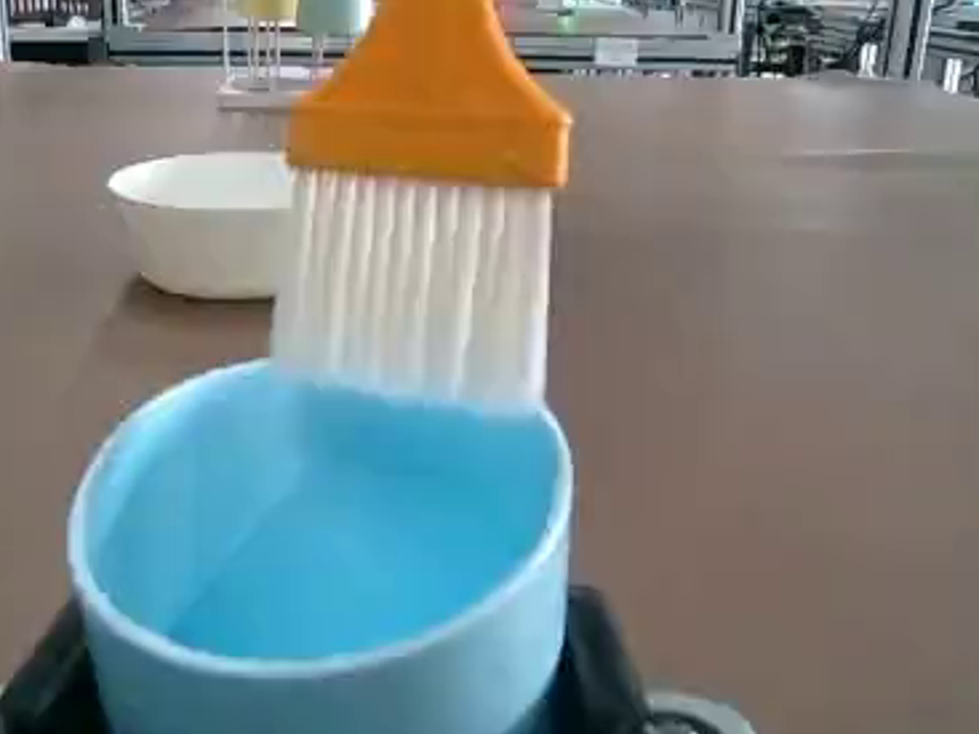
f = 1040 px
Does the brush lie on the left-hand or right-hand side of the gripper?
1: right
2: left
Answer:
1: right
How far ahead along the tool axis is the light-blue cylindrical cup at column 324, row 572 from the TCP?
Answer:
1.2 cm
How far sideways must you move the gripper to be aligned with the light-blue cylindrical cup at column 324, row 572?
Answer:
left by 0.5 cm
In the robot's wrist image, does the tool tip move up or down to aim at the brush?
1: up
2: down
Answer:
1: up
